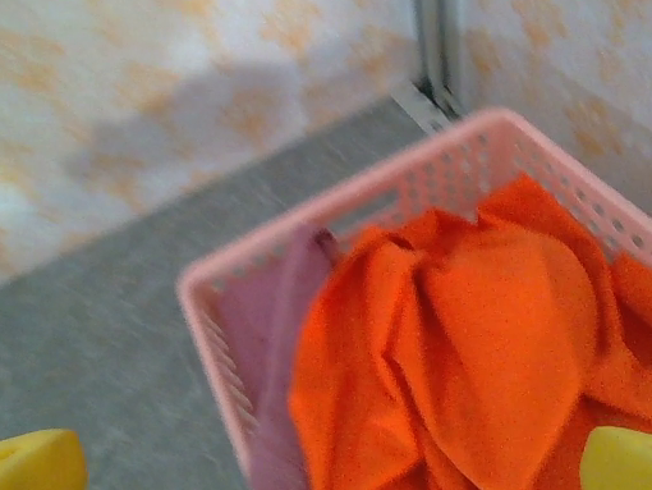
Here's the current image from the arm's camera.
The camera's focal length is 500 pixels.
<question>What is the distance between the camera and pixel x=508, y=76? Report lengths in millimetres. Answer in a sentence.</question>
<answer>Measured from the camera, pixel x=508, y=76 is 449 millimetres away.</answer>
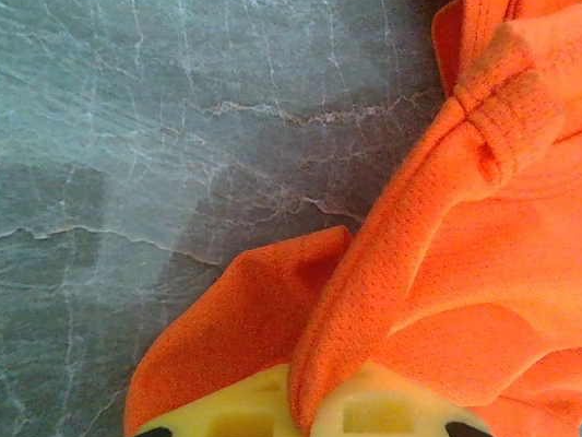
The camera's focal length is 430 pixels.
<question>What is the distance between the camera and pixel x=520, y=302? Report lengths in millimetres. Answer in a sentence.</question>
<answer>Measured from the camera, pixel x=520, y=302 is 114 millimetres away.</answer>
